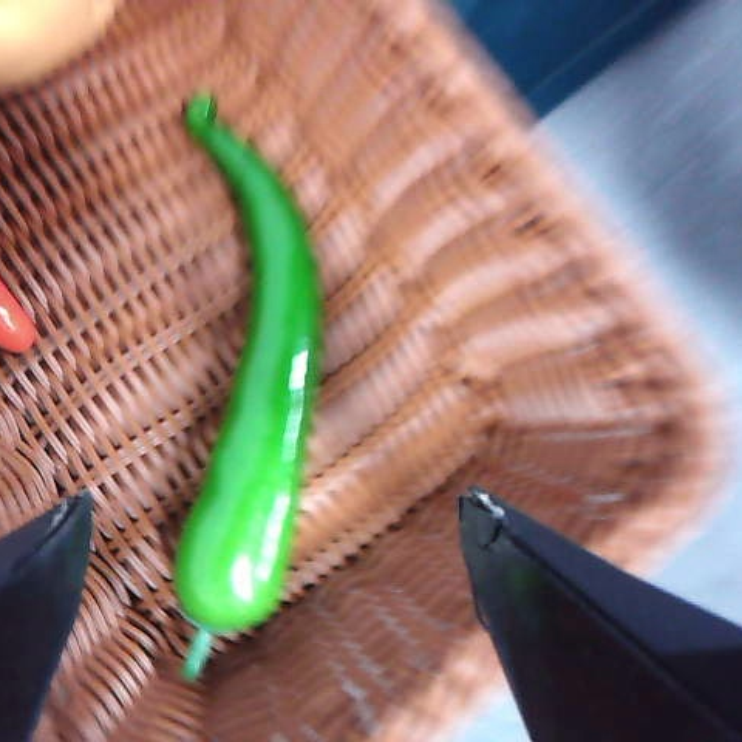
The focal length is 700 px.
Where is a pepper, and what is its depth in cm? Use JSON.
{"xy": [255, 402], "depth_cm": 20.2}
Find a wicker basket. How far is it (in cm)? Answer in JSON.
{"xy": [500, 323], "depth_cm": 21.8}
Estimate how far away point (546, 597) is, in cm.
9.8
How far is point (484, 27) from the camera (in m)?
0.259
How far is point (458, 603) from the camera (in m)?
0.187
